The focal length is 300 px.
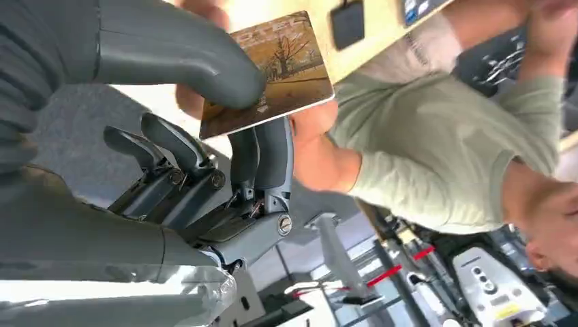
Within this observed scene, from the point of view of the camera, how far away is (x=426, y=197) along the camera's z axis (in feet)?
1.637

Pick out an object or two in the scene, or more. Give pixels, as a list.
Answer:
- card [272, 75]

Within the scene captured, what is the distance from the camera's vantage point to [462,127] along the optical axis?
1.830 ft

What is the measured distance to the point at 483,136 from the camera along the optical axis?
55.0 cm
